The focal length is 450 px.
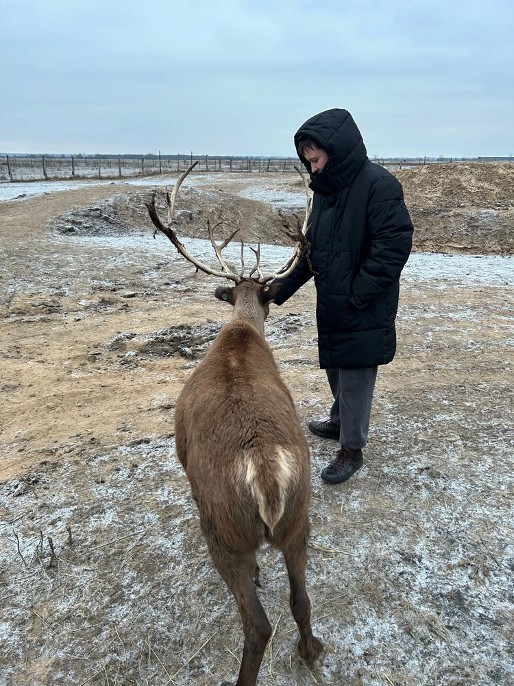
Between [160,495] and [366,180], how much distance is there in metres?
2.79

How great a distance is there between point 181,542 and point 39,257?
8503mm

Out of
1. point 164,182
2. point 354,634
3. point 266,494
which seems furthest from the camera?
point 164,182

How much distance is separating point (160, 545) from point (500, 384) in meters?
4.16

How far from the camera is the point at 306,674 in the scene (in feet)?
7.53

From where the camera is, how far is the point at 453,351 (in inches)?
240

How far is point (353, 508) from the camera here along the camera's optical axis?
3.38 m

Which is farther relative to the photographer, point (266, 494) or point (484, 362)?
point (484, 362)

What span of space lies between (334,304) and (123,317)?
4.84 meters

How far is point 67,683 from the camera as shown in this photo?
2248 mm

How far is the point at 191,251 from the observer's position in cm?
1123

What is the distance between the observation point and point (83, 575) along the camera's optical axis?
2.83 m

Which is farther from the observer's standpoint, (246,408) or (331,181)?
(331,181)

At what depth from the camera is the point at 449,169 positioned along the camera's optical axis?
21266mm

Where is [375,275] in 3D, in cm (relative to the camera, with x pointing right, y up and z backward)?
(82, 47, -310)

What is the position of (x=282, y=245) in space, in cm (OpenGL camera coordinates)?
(98, 371, -1714)

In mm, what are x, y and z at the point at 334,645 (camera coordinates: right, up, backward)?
(416, -1629, -2420)

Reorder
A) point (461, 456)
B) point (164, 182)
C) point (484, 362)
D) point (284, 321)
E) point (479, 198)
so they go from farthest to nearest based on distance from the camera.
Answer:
point (164, 182)
point (479, 198)
point (284, 321)
point (484, 362)
point (461, 456)

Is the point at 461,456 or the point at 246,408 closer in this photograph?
the point at 246,408

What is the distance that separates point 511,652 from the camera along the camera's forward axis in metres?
2.34

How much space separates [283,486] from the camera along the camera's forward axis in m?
2.02

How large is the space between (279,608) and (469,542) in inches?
54.0

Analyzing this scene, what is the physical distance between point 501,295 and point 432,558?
7267 millimetres
